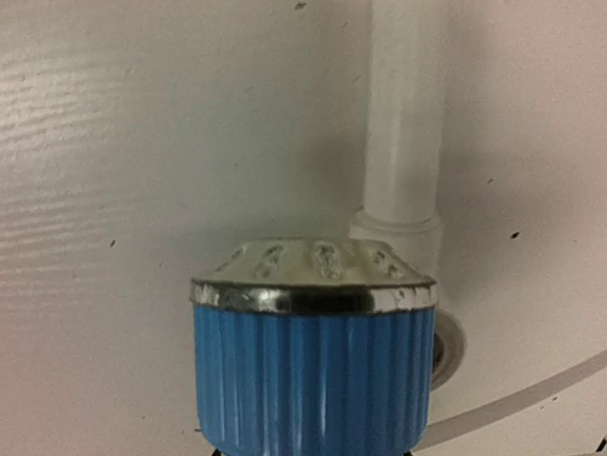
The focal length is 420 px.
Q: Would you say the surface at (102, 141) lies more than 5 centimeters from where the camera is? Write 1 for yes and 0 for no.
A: 1
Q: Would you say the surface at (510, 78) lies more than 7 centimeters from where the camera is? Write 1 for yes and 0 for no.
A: 1
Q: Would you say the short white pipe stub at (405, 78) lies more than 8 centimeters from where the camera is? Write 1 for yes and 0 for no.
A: 1
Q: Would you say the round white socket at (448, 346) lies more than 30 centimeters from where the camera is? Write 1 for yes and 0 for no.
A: 0
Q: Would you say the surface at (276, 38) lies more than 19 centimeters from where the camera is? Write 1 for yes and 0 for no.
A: 0
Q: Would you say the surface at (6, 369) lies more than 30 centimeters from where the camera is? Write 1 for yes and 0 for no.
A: 0
